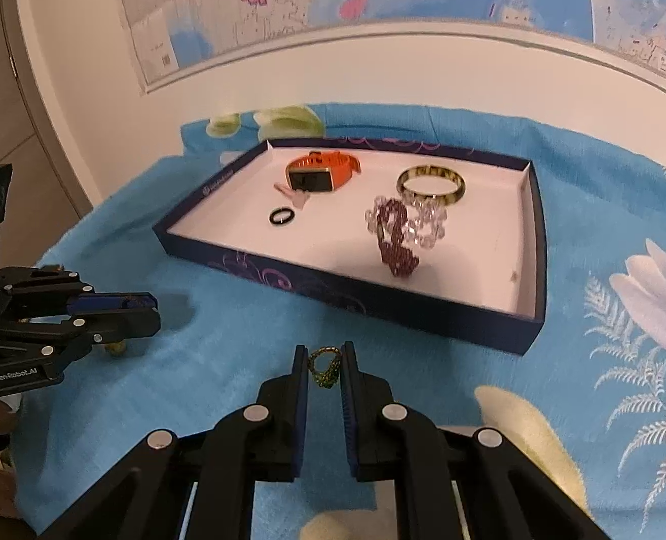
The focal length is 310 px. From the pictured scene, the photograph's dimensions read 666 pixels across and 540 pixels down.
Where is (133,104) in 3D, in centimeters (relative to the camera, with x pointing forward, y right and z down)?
(55.7, -47.5, -40.6)

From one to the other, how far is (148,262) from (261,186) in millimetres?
141

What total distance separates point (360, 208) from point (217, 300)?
0.447ft

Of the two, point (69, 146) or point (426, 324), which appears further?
point (69, 146)

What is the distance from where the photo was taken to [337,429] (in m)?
0.13

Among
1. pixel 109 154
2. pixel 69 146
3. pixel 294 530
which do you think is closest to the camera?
pixel 294 530

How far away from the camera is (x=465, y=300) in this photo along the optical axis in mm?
173

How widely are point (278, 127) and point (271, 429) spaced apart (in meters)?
0.43

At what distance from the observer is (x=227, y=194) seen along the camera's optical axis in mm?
307

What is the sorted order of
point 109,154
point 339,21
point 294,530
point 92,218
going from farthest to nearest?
point 109,154 > point 92,218 > point 339,21 > point 294,530

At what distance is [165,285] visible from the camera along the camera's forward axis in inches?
9.07

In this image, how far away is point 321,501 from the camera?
0.11 metres

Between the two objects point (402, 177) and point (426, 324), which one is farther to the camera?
point (402, 177)

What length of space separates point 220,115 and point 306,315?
45.9 centimetres

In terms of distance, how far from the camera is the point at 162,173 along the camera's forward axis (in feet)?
1.42

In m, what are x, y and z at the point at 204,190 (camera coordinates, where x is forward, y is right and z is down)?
(0.287, -0.129, -0.081)

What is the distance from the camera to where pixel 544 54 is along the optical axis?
0.688ft

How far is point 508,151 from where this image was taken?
0.28 meters

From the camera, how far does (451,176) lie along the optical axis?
267mm

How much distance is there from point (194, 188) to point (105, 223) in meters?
0.15

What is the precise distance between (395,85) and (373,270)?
0.857 feet

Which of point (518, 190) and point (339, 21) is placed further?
point (339, 21)

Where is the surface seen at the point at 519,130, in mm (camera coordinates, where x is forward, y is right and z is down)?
(271, 205, -153)
